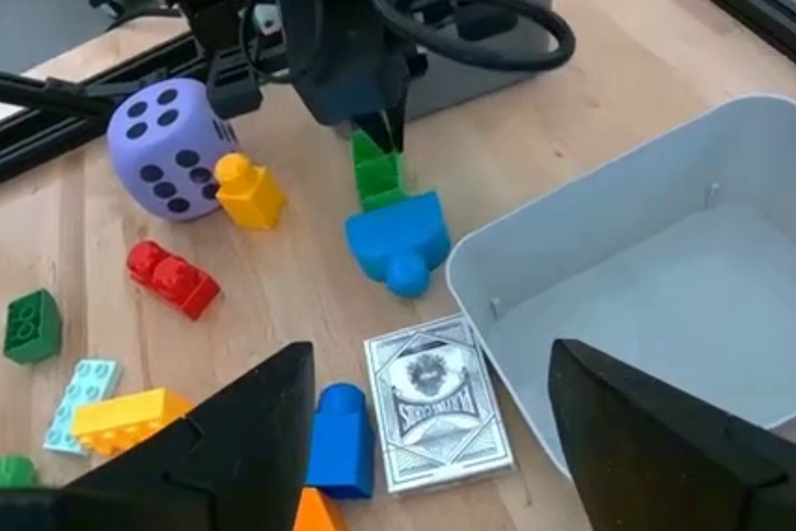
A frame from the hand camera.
Poking the white rectangular plastic bin near (694, 259) so it moves toward the image's vertical centre line: left or right side?
right
For the white rectangular plastic bin near (694, 259) to come early in a sideways sweep across the picture, which side should the sweep start on, right or left?
right
After swapping the positions of the small green plastic brick near (36, 323) and the blue plastic brick near (342, 435) in an editor, which side of the blue plastic brick near (342, 435) is the small green plastic brick near (36, 323) on, left or right?
right
If a banner gradually covered the image from the bottom up, which of the small green plastic brick near (36, 323) or the blue plastic brick near (342, 435) would be hidden first?
the blue plastic brick
For a vector drawn from the blue plastic brick near (342, 435) to the small green plastic brick near (36, 323) in image coordinates, does its horizontal component point right or left?
left
